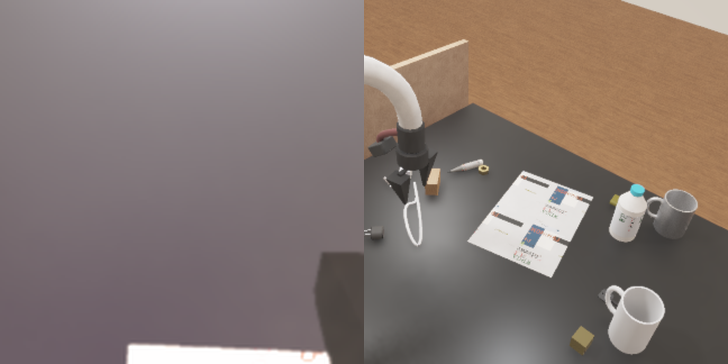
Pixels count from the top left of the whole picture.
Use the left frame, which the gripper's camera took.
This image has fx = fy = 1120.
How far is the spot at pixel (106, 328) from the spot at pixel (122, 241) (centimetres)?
About 2.5 cm apart.
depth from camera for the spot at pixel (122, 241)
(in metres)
The depth is 0.248 m.
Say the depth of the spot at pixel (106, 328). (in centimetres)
26.1 cm or so.
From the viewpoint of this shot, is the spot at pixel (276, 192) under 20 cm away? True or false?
false
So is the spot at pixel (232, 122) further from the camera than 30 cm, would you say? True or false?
false
